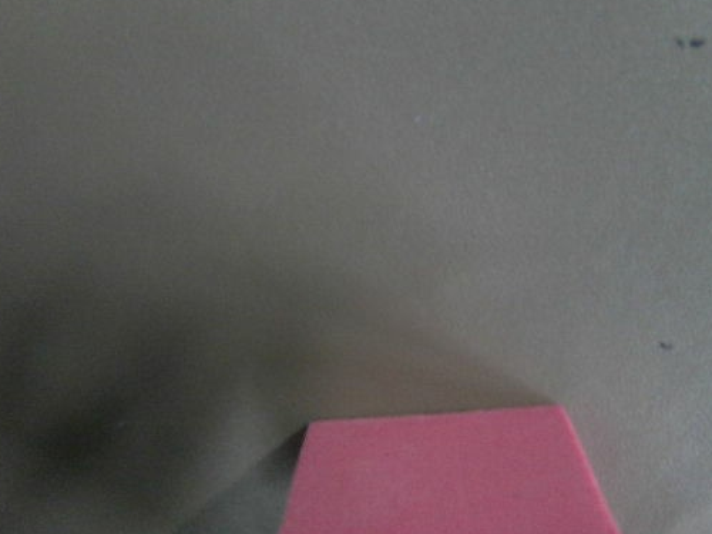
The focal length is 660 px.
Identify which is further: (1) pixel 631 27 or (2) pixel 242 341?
(2) pixel 242 341

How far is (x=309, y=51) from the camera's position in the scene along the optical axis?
0.134 m

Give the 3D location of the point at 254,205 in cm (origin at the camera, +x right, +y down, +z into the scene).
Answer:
(-2.2, -1.3, 14.4)

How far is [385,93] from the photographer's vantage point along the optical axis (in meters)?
0.135

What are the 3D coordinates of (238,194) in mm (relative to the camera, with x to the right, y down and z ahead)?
(-25, -16, 143)

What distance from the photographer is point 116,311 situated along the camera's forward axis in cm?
15.3

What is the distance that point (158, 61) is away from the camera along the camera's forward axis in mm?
137

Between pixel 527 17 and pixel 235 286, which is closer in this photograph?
pixel 527 17

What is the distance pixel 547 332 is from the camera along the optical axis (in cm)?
14.6

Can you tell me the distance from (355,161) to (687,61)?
0.069 m

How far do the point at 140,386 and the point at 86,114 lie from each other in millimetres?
63

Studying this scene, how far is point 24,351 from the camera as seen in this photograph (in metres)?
0.158

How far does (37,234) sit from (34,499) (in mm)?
70

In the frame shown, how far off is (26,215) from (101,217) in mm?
17

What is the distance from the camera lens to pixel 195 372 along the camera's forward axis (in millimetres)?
156

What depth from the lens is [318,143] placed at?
13.9 centimetres

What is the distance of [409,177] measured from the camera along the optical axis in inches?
5.48

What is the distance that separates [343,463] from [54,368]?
74 mm

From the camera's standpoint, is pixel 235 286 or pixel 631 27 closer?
pixel 631 27

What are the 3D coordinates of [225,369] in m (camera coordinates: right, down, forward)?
(-0.030, 0.024, 0.155)
